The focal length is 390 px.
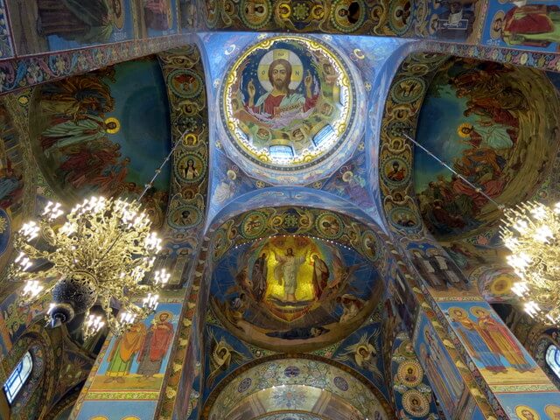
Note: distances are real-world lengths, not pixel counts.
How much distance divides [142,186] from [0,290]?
4.18 m

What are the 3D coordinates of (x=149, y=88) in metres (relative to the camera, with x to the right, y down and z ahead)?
(-3.27, -3.03, 9.63)

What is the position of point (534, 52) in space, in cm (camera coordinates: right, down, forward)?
(345, -213, 522)

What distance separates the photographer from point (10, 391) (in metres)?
8.54

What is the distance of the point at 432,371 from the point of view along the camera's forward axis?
800cm

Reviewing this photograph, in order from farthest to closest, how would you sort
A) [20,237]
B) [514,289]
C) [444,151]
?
[444,151] > [514,289] > [20,237]

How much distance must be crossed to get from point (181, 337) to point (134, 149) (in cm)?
529

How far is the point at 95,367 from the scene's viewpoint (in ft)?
22.1

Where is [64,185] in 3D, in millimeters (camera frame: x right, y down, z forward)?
(-5278, -610, 9422)

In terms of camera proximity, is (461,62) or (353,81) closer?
(461,62)

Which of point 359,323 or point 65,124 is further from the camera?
point 359,323

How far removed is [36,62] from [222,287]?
31.1 ft

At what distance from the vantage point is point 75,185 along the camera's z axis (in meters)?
9.64

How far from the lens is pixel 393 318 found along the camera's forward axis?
10688mm

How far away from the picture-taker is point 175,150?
35.5 ft

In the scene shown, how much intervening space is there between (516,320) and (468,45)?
825cm

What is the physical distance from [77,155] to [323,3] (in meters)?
6.77

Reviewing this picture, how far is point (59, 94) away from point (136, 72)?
1.77 meters

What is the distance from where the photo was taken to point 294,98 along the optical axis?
13.5 metres

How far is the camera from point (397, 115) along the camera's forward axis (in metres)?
10.8

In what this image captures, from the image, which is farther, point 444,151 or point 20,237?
point 444,151

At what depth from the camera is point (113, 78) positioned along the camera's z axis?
8.87 metres

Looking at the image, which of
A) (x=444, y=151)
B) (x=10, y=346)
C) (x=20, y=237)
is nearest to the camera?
(x=20, y=237)
